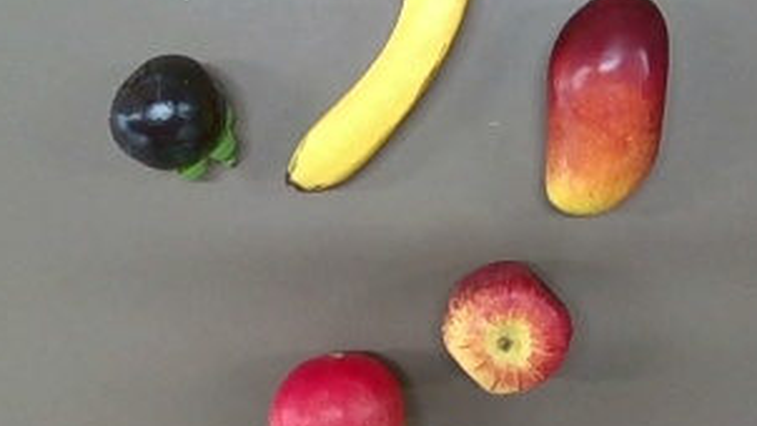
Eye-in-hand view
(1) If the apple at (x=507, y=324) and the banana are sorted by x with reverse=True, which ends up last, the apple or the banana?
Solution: The banana.
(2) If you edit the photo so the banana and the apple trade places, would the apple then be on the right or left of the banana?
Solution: Left.
